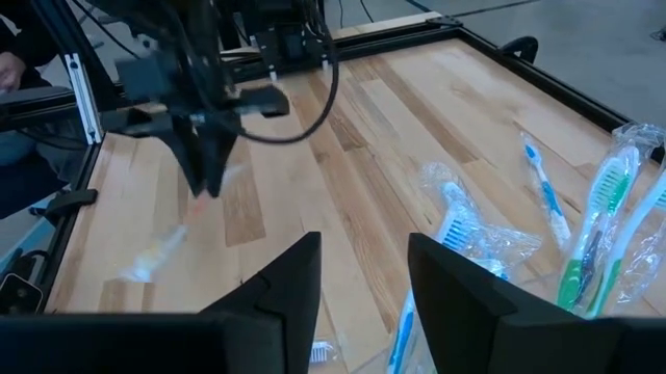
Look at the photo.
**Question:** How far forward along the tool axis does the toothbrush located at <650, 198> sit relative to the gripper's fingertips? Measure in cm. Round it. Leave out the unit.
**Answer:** 8

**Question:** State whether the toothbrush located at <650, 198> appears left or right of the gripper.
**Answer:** right

